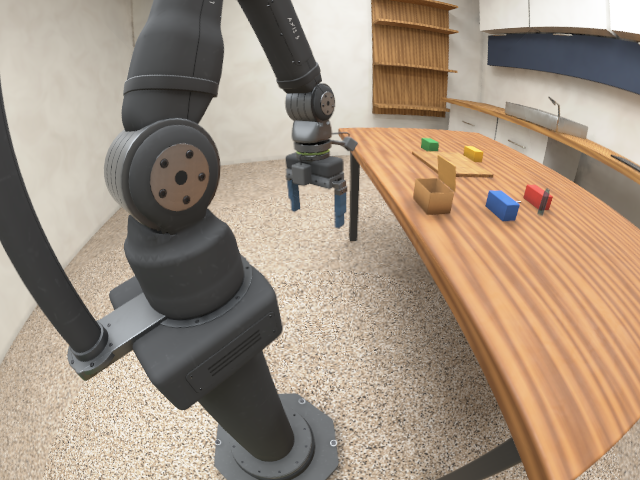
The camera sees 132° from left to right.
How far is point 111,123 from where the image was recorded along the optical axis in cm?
244.5

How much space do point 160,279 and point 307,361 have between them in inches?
40.89

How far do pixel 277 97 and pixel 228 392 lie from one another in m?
3.584

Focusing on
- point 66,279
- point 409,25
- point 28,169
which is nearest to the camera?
point 66,279

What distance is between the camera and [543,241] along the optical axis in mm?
540

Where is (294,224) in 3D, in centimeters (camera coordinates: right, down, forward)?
(-20.2, -12.3, 220.0)

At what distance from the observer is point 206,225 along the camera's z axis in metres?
0.303

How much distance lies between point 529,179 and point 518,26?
2.633 meters

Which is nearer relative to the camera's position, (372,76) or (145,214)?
(145,214)

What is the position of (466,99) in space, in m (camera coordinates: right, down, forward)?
(2.186, -2.097, 3.385)

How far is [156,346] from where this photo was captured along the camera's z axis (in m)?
0.275

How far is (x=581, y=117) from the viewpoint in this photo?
66.58 inches

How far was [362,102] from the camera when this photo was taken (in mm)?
3387

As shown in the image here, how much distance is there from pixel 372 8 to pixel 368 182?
233.0cm

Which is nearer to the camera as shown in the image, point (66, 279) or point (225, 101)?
point (66, 279)

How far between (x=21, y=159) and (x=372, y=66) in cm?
394.2

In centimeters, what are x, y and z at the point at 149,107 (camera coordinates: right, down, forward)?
(-16.5, -12.8, 21.3)

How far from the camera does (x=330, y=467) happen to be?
0.730 m

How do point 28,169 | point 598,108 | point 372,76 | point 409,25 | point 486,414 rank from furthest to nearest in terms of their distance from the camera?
point 372,76 > point 409,25 > point 598,108 > point 28,169 > point 486,414

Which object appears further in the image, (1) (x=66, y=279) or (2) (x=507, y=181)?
(2) (x=507, y=181)

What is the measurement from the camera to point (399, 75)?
313.3cm

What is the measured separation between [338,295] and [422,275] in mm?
546

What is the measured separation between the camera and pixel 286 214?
2.347m
